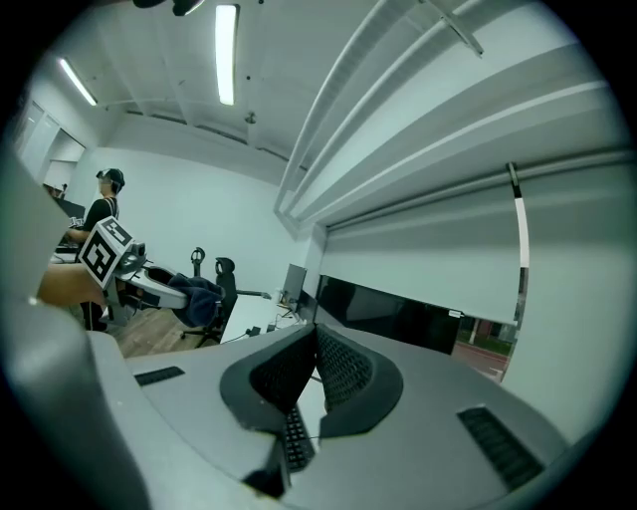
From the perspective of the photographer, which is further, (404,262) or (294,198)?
(294,198)

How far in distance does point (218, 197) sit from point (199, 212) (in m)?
0.386

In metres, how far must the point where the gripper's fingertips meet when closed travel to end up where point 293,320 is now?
1.274

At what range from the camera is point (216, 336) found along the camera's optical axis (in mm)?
1501

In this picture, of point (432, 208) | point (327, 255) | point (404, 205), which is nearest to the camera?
point (432, 208)

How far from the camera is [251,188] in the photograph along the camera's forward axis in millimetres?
2378

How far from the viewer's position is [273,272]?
2.456 m

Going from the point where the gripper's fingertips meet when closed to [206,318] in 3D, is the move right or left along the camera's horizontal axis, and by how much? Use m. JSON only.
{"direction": "left", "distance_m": 0.167}

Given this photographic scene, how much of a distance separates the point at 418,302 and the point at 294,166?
52.35 inches

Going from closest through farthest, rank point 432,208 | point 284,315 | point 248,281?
point 432,208 < point 284,315 < point 248,281

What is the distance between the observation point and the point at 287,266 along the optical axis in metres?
2.575

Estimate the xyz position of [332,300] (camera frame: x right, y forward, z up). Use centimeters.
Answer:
(6.8, 64.6, -20.8)

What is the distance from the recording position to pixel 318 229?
1.939 meters

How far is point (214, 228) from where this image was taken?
2.078 m

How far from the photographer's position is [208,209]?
2042mm

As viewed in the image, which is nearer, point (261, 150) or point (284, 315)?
point (284, 315)

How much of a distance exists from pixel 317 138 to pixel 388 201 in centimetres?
190.5

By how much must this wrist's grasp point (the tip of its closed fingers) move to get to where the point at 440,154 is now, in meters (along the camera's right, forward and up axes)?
(0.558, 0.387, 0.494)

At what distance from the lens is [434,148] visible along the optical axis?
52.1cm

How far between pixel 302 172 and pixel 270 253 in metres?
1.778

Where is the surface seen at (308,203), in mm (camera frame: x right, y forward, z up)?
(-126, 1960, 661)

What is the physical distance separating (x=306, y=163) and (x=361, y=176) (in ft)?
6.965

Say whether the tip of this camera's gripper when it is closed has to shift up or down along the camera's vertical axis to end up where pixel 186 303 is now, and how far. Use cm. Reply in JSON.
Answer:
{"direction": "down", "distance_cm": 2.7}

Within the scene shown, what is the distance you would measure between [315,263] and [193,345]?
1.826 meters

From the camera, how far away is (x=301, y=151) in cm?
99.8

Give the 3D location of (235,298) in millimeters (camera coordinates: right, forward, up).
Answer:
(-849, 1417, -469)

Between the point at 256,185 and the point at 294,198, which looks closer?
the point at 294,198
